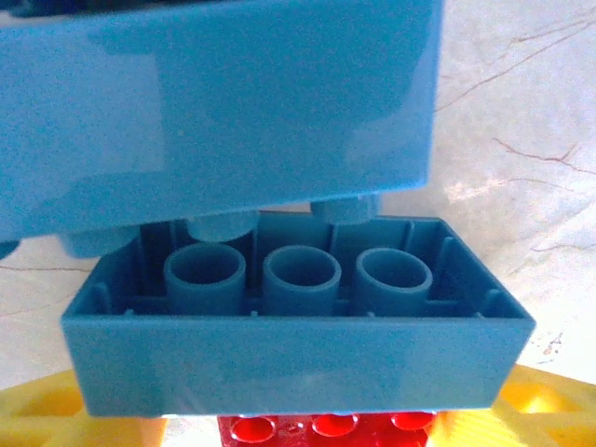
Q1. the blue lego at column 255, row 349, width
Spell it out.
A1. four centimetres

Q2. how long is the blue lego at column 255, row 349
Spell it out.
A2. six centimetres

Q3. Can you see whether the blue lego at column 255, row 349 or the red lego at column 382, row 428 is farther from the camera?
A3. the red lego

